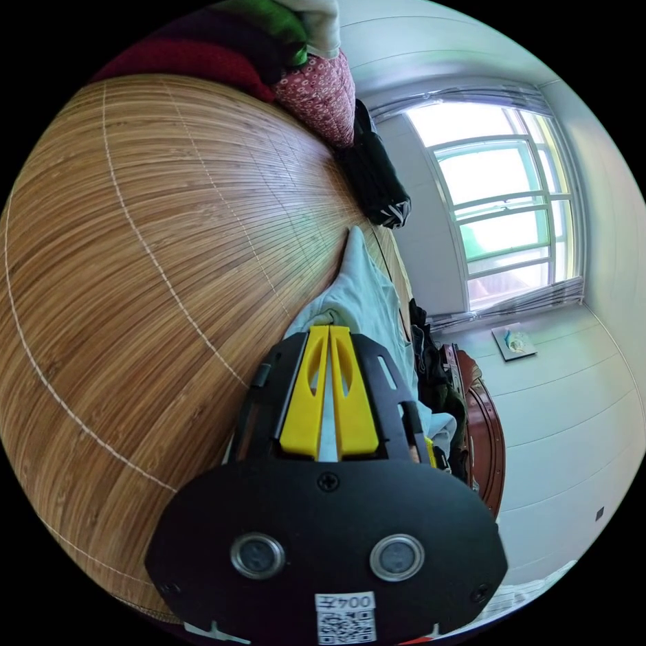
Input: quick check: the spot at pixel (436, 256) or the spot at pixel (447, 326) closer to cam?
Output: The spot at pixel (436, 256)
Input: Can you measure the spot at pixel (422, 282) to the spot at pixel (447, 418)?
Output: About 182 centimetres
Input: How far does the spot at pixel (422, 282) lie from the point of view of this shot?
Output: About 202 centimetres
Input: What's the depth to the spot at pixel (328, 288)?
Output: About 22 centimetres
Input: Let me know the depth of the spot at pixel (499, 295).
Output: About 180 centimetres
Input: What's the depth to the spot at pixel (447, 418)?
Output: About 55 centimetres
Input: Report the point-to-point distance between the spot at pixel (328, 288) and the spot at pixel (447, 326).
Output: About 248 centimetres
